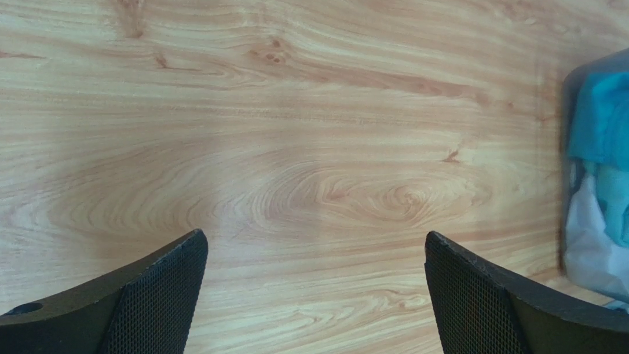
[request] Assess if the surface at <190, 46> is at a larger distance from the camera than the surface at <568, 335>.
[a] No
[b] Yes
[reply] [b]
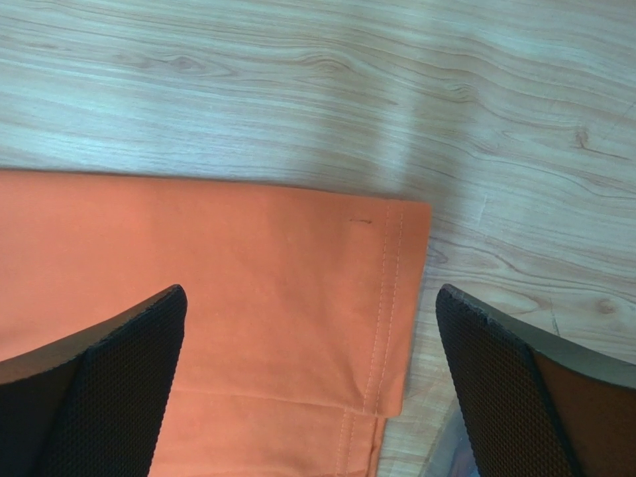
[request] Assess if the surface at <6, 401> is at a larger distance from the camera than the surface at <248, 55>.
[a] Yes
[b] No
[reply] [b]
